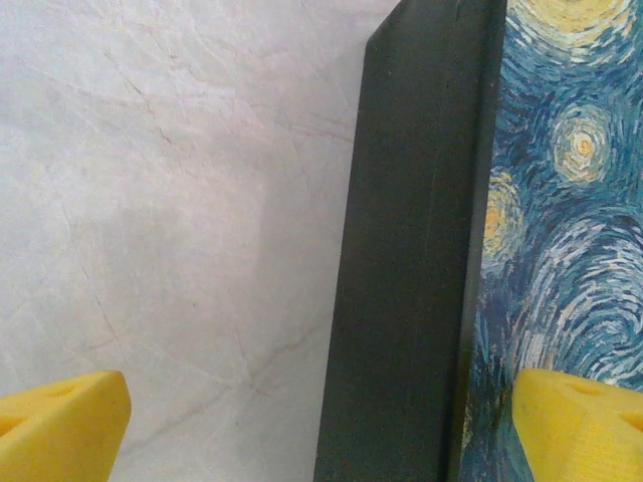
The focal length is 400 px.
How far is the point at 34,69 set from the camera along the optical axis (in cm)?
12.4

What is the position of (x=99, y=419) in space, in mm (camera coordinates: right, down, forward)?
(-46, 38, 83)

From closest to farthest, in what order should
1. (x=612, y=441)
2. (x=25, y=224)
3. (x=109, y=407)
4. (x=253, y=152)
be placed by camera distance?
(x=612, y=441) → (x=109, y=407) → (x=25, y=224) → (x=253, y=152)

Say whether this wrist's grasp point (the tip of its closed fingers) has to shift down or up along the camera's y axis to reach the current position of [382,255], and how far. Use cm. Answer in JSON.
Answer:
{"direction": "up", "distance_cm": 3.1}

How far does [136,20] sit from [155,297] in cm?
9.7

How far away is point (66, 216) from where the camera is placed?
12.8 cm

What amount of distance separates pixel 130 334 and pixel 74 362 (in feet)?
0.06

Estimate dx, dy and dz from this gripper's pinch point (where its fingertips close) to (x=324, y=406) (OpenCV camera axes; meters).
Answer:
(0.003, 0.031, 0.067)

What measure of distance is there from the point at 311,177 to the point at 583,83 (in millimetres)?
96

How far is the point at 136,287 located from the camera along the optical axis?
13.7cm

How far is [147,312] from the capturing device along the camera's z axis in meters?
0.14

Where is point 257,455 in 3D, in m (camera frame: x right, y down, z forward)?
(-0.023, 0.084, 0.155)

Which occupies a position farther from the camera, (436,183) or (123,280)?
(123,280)

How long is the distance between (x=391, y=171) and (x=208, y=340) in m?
0.09

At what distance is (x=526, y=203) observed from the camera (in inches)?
3.70

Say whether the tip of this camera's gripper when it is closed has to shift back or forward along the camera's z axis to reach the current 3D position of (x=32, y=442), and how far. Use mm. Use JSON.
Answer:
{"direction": "back", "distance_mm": 29}

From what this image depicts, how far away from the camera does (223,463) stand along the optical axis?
15.0cm

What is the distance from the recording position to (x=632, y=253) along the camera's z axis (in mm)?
102

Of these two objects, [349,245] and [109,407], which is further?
[349,245]

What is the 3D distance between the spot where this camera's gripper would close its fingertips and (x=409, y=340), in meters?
0.02

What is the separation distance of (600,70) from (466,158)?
50mm

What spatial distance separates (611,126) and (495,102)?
0.140 feet

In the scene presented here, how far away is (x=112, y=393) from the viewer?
0.09 meters

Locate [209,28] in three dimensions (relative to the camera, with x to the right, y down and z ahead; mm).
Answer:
(-40, -80, 145)

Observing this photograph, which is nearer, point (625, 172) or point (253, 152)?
point (625, 172)

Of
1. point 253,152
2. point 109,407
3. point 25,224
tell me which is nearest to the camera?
point 109,407

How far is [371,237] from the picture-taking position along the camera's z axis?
130mm
